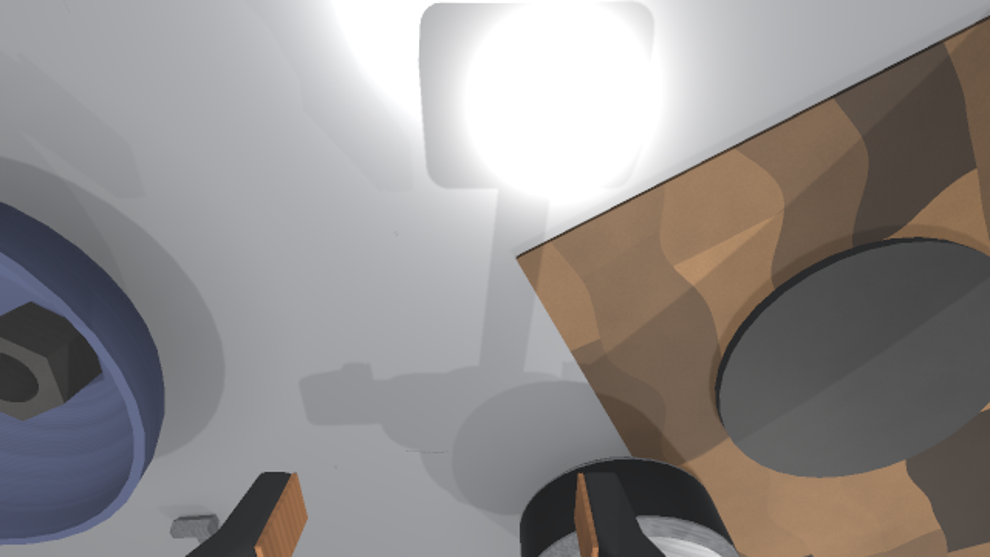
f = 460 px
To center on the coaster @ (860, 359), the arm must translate right.
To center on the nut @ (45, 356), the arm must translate left.
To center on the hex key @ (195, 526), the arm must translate left.
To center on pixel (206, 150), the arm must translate left.
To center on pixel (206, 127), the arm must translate left.
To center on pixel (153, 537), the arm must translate left.
